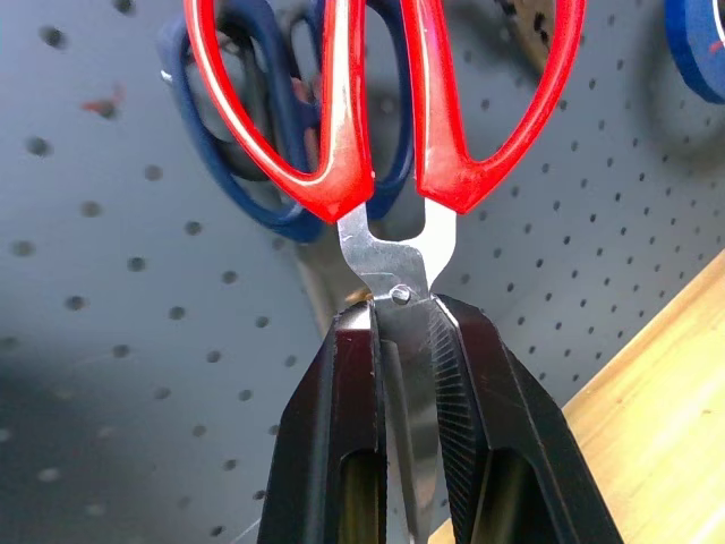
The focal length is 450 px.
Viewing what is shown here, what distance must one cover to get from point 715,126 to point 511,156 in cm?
30.4

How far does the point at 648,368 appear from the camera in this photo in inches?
11.97

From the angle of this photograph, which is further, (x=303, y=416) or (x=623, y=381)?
(x=623, y=381)

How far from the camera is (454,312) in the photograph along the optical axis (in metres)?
0.089

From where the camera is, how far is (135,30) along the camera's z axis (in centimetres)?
14.2

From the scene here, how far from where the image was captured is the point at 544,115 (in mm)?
96

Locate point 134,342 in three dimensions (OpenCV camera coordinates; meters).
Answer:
(-0.087, 0.026, 0.171)

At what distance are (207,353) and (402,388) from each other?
0.111 meters

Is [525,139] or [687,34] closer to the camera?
[525,139]

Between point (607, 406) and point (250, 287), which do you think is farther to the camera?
point (607, 406)

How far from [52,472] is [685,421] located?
33.3 cm

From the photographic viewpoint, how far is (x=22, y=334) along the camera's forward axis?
0.154 m

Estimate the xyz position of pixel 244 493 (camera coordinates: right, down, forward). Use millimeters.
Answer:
(-56, 105, 214)

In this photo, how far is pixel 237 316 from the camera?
7.36 inches

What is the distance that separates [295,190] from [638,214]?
27.8cm

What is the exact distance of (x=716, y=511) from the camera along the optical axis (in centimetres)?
22.6

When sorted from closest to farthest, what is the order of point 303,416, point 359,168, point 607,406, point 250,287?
1. point 303,416
2. point 359,168
3. point 250,287
4. point 607,406

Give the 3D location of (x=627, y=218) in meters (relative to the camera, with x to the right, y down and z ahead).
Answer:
(0.173, -0.038, 0.286)

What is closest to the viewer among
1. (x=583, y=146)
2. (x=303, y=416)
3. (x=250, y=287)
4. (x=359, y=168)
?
(x=303, y=416)

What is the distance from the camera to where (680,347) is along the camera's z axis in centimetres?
30.6

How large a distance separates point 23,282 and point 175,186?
0.195ft

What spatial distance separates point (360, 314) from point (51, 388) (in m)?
0.141

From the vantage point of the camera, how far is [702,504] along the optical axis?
0.758ft
